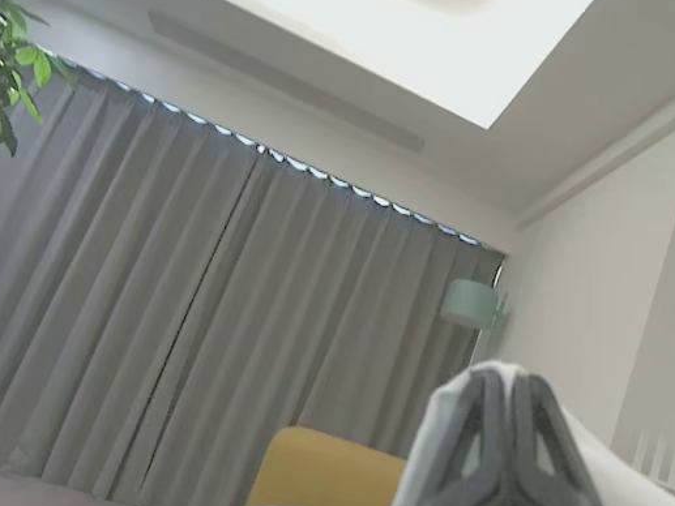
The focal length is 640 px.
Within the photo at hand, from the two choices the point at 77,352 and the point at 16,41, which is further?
the point at 77,352

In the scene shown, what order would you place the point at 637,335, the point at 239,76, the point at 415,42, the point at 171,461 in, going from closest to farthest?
the point at 637,335 → the point at 415,42 → the point at 171,461 → the point at 239,76

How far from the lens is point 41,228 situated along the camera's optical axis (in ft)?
12.234

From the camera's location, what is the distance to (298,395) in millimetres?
3655

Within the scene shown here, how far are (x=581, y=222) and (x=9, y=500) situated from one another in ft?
9.101

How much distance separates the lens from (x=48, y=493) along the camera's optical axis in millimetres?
3194

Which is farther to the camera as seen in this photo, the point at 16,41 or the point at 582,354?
the point at 16,41

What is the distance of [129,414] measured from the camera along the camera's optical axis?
11.601 ft

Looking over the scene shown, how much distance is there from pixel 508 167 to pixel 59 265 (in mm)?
2394

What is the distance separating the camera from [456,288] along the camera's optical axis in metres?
3.348

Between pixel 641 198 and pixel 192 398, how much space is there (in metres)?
2.505

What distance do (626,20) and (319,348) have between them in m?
2.345

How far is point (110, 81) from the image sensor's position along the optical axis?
392.7 cm

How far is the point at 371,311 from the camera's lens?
380.7cm

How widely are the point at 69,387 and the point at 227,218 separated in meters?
1.184

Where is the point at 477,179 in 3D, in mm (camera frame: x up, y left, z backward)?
(444, -820, -3785)

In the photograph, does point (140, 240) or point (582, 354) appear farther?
point (140, 240)

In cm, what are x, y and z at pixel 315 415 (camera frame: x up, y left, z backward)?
(-91.1, 12.7, -363.5)

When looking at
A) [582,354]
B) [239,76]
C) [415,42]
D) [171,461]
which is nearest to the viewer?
[582,354]

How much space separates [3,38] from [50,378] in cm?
157.3

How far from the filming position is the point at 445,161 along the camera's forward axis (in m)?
3.795

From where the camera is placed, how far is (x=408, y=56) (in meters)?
3.277

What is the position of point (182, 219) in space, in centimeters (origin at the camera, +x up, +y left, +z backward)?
(16.4, 80.8, -380.8)
